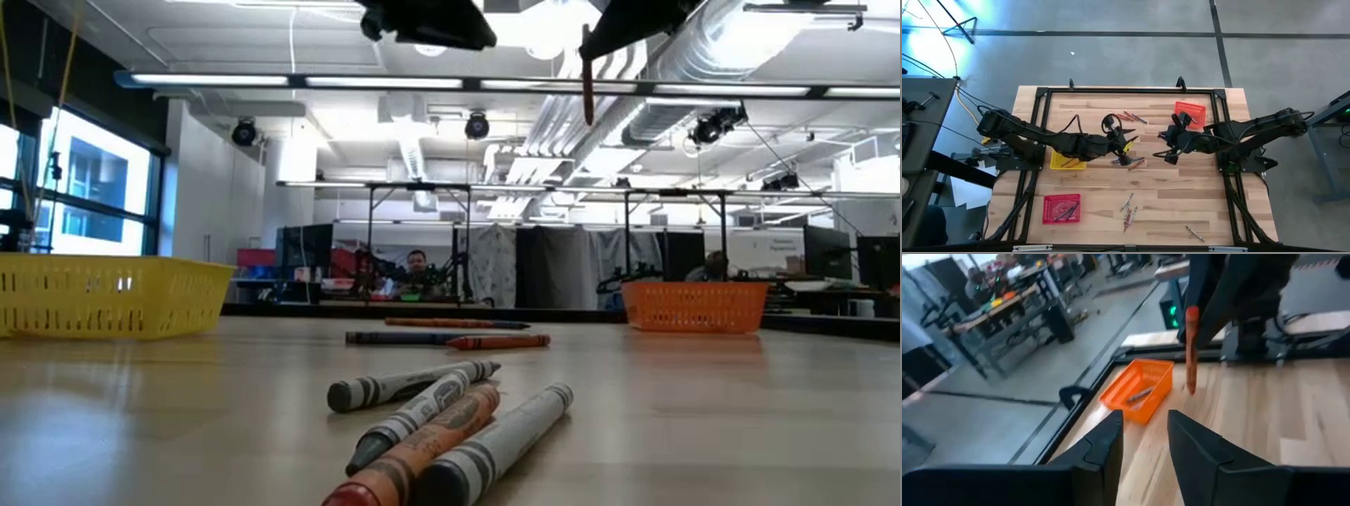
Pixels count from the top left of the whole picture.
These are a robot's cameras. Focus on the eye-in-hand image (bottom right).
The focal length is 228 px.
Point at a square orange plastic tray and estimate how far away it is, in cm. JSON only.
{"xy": [1137, 390], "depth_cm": 56.1}
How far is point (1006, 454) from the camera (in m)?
1.984
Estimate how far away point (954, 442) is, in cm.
244.3
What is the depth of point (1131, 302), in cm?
405.0
